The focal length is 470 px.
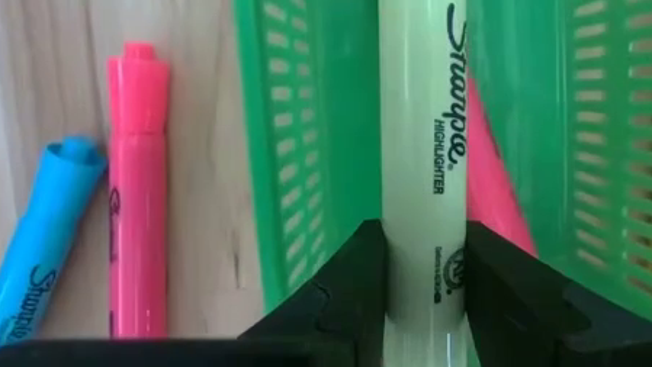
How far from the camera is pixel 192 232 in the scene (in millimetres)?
178

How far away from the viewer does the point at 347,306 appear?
68 mm

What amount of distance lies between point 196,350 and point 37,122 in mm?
166

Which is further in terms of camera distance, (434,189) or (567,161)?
(567,161)

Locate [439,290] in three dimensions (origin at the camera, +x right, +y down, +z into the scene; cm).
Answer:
(2.2, 2.1, 9.1)

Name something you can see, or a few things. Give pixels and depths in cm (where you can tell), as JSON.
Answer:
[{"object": "green mesh basket", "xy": [625, 110]}, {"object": "pale-green highlighter marker", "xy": [423, 154], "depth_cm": 8.7}]

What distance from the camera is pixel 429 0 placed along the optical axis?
0.272ft

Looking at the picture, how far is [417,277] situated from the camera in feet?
0.299

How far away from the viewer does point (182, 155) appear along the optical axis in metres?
0.173

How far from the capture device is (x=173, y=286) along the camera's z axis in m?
0.182

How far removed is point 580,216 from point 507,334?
10.5 cm

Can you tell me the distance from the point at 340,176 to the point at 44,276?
104 millimetres

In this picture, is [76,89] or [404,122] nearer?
[404,122]

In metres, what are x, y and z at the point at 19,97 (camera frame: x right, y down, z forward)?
(-0.105, -0.030, 0.172)

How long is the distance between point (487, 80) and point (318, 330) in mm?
125

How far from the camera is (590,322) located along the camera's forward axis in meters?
0.059

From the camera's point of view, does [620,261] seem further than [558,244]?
No

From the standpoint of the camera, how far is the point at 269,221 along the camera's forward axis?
0.374ft
